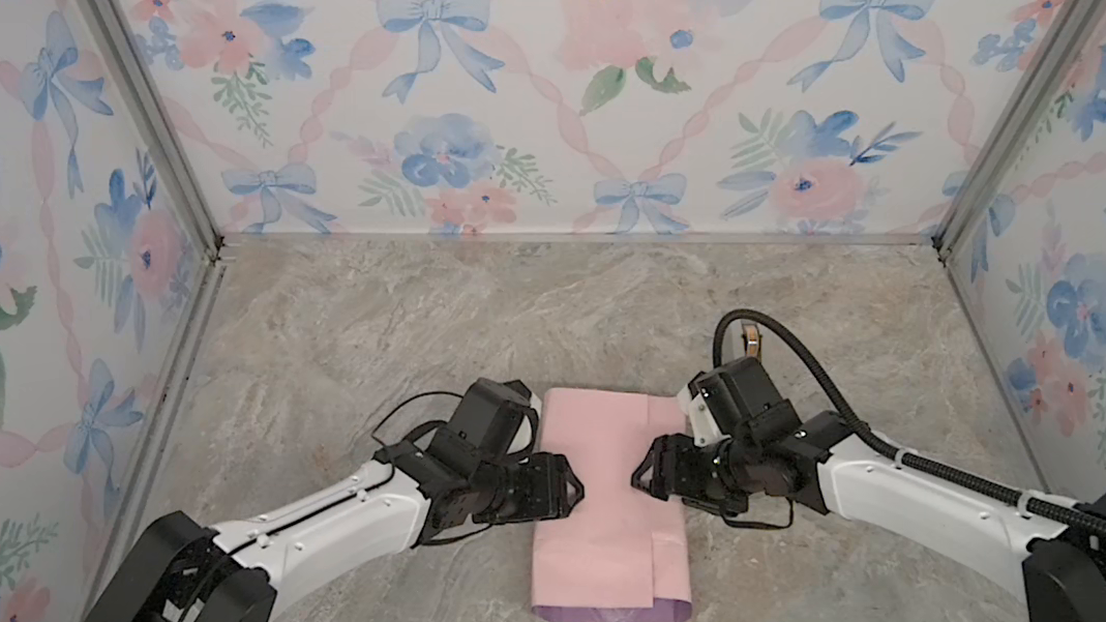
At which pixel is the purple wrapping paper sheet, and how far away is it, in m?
(621, 556), 0.837 m
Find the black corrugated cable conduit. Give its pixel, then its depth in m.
(895, 449), 0.591 m
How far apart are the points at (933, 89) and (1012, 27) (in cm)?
11.4
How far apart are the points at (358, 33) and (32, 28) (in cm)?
36.8
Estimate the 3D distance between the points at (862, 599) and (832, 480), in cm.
35.5
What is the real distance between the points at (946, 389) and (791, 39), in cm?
52.2
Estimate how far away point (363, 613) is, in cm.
86.9
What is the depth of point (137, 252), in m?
1.081
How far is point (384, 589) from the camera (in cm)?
88.6
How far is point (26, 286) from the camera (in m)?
0.829
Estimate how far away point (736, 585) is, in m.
0.893
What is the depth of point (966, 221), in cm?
122.4
